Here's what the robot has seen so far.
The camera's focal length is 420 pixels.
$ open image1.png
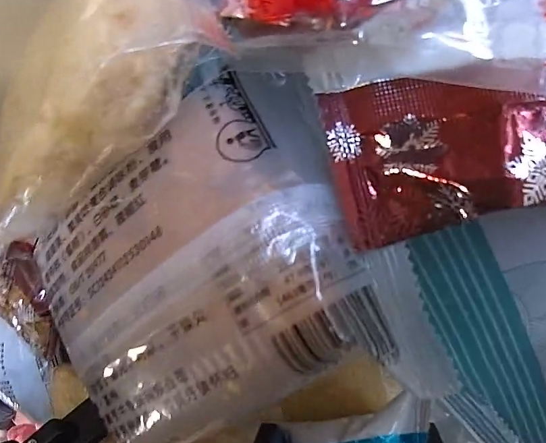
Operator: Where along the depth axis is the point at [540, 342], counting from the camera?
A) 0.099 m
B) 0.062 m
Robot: A
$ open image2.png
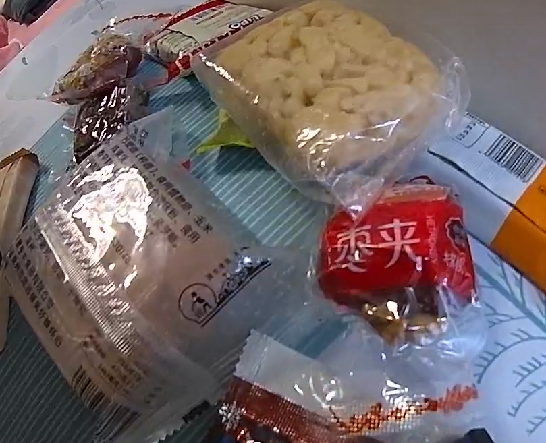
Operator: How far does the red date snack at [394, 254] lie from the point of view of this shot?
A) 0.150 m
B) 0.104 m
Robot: B
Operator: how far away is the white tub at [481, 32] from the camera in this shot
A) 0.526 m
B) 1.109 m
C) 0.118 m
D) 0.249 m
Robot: C
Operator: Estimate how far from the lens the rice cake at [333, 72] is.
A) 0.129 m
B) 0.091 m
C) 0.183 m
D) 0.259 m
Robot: A
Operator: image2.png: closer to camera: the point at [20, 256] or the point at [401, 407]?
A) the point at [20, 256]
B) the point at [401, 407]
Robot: B
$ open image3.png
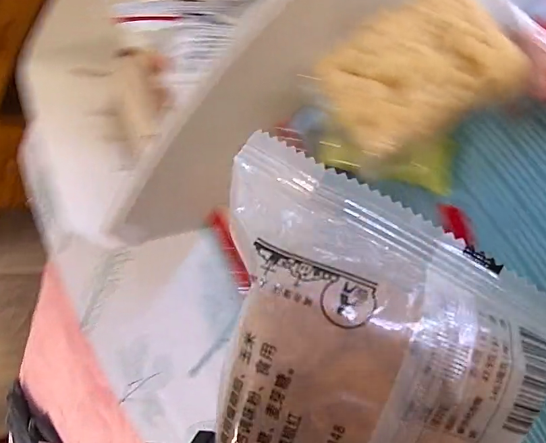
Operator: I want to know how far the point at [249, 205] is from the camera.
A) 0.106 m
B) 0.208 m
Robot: A
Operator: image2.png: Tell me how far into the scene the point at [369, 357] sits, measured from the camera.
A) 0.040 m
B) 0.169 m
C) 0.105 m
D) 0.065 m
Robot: C
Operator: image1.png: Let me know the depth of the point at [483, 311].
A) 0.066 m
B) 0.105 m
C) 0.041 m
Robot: B
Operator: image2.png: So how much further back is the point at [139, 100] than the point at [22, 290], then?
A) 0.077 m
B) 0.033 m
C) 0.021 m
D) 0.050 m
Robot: A
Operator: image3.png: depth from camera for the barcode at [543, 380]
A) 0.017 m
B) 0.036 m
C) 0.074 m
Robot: C
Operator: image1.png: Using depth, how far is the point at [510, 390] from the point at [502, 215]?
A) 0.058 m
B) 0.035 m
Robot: A
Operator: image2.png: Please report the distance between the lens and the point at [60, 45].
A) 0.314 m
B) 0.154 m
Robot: A
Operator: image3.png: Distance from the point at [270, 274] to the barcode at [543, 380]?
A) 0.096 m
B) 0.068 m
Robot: B
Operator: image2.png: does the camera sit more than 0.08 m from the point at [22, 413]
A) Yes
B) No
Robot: A
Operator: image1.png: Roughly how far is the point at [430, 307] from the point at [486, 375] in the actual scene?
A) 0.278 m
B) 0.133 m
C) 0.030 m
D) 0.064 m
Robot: C
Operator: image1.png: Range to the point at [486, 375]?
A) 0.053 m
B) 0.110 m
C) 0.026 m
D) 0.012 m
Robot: B
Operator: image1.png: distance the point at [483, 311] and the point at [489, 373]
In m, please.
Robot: 0.023 m.
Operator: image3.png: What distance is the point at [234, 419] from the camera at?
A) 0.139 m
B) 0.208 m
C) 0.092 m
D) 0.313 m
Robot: C
